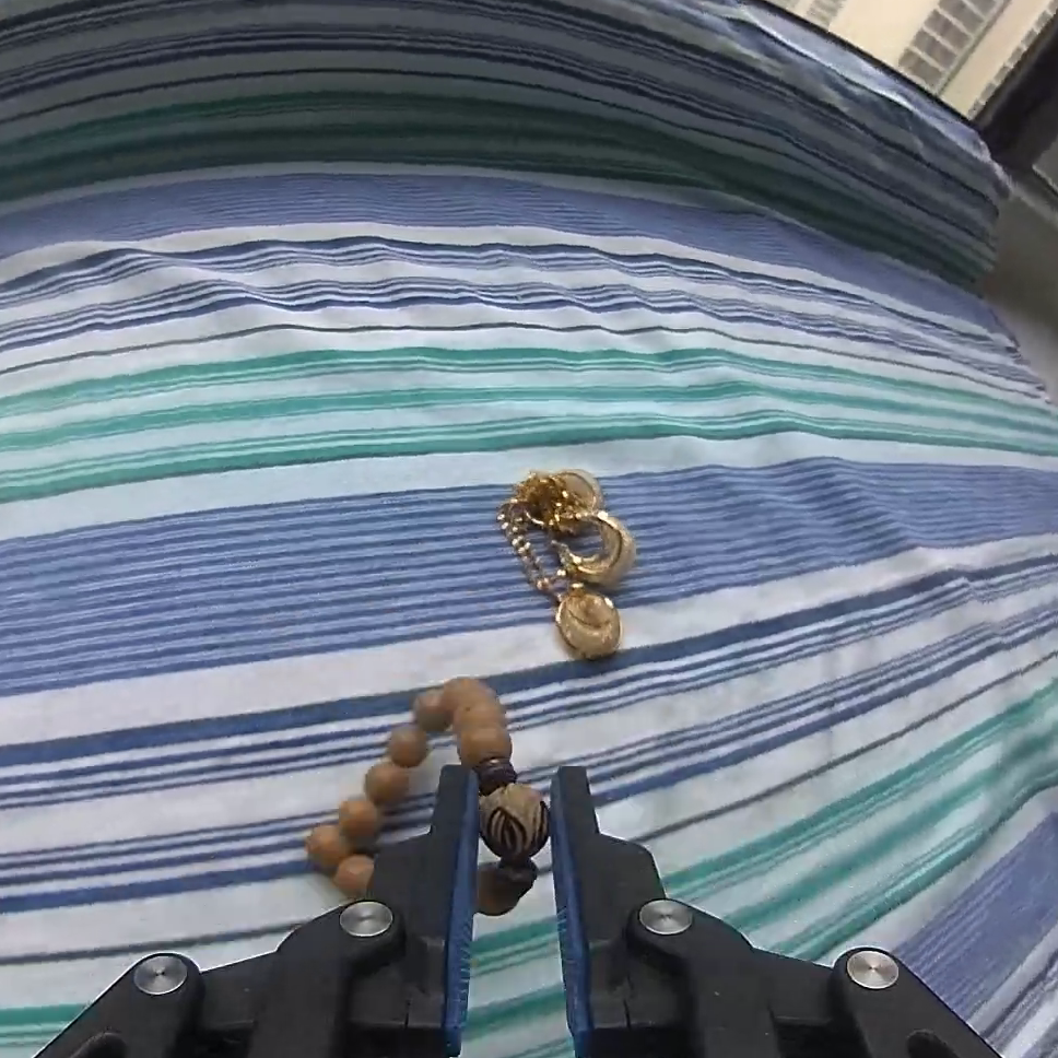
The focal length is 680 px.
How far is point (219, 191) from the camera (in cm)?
23.3
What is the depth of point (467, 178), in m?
0.276
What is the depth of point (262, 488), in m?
0.189
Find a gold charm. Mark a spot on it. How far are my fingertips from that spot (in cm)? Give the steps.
Where the fingertips would meet: at (506, 792), depth ≈ 13.1 cm
Gold charm: at (589, 624), depth ≈ 19.5 cm
Forward = object depth - fingertip depth = 19.5 - 13.1 = 6.4 cm
Right of the fingertips ≈ 2.4 cm
Down from the fingertips ≈ -3.2 cm
Distance = √(forward² + right² + down²) = √(6.4² + 2.4² + (-3.2)²) = 7.5 cm
